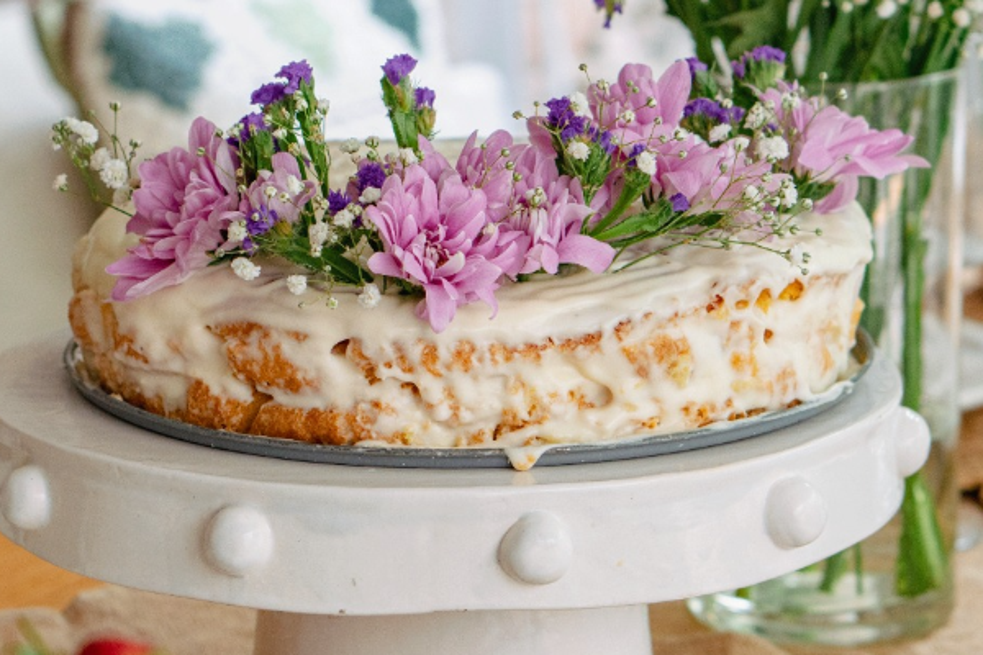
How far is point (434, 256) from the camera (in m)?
0.735
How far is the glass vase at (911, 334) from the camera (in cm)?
102.0
